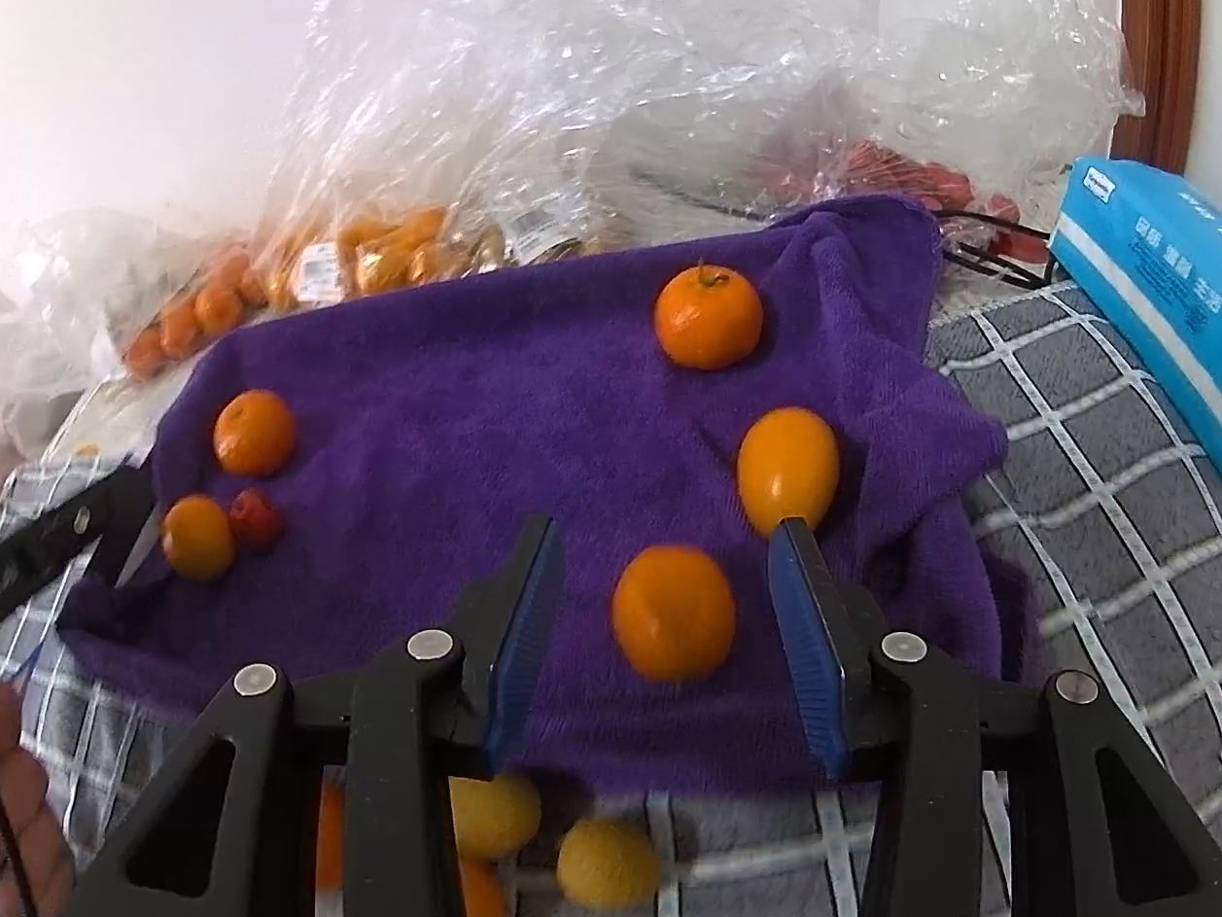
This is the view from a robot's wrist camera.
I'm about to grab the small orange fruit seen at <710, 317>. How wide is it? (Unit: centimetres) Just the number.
4.3
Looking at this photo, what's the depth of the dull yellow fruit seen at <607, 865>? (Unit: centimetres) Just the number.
10.1
